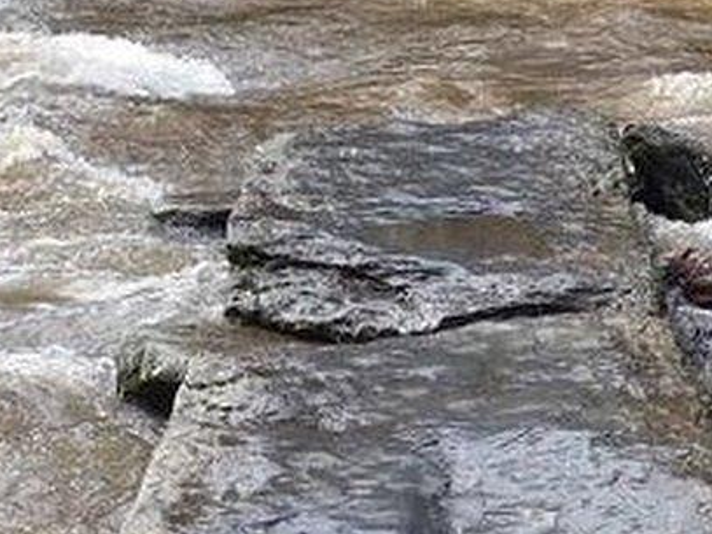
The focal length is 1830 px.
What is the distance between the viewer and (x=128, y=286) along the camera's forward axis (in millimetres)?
5685

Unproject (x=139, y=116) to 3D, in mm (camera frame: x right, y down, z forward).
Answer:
(-938, -652, 7960)

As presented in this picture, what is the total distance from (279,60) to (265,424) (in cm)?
546

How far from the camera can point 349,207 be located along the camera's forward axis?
543 centimetres

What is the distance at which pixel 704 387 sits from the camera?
175 inches

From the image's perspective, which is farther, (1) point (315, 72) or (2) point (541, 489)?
(1) point (315, 72)

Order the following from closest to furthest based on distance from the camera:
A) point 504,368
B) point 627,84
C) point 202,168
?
point 504,368 < point 202,168 < point 627,84

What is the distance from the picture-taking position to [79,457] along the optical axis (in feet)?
14.9

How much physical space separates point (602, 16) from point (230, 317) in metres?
5.75

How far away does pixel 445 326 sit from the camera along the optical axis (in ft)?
15.3

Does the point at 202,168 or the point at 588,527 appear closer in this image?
the point at 588,527

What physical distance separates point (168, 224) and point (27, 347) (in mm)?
1093

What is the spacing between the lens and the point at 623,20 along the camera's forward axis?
33.2 ft

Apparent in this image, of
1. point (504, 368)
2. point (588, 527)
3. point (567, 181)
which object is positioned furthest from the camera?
point (567, 181)

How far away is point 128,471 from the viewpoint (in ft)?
14.7

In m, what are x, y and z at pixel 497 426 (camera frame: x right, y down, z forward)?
(0.31, 0.35, 4.02)

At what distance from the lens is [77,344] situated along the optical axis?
5251mm

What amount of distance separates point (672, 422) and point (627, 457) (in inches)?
8.5

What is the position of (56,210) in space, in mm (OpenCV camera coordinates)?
(-1056, -199, 6524)

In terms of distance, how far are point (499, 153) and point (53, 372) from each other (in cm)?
164

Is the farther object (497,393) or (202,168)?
(202,168)

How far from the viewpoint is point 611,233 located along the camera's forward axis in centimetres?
520

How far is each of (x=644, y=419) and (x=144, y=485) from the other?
110 centimetres
